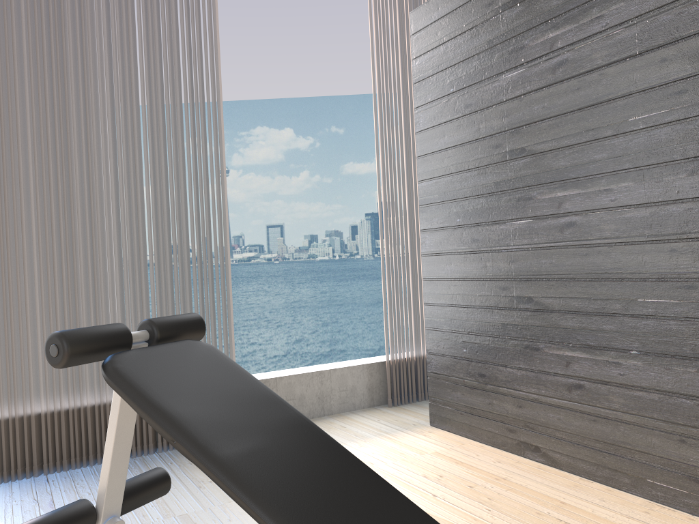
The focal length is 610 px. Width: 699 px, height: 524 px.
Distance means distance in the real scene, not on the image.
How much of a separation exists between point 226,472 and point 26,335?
6.29 feet

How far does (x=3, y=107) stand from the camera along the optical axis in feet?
8.55

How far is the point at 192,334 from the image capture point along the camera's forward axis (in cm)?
162

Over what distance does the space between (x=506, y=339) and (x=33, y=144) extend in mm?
2255

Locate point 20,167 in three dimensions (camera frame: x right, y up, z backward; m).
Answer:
(-1.43, 0.41, -2.63)

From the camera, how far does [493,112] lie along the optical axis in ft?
8.65

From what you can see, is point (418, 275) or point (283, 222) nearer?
point (418, 275)

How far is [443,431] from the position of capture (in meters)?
3.02

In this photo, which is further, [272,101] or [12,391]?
[272,101]

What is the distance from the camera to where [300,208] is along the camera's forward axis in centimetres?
3233

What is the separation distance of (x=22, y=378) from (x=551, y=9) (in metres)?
2.66

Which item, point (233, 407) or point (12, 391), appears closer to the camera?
point (233, 407)

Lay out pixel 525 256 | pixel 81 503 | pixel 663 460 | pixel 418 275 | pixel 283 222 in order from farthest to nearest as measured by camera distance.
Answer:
pixel 283 222, pixel 418 275, pixel 525 256, pixel 663 460, pixel 81 503

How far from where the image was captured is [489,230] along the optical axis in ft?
8.84

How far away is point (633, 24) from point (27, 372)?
2.76 m

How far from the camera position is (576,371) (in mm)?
2315

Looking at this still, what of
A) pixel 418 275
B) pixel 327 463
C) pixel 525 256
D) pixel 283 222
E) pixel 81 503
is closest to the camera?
pixel 327 463

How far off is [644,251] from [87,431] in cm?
246

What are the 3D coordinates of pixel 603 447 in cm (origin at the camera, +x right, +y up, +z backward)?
(93, -68, -222)

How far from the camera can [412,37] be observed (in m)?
3.12

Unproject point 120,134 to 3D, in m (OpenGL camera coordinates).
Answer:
(-1.08, 0.60, -2.86)

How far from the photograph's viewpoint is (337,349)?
106ft

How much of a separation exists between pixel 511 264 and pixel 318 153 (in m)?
30.4
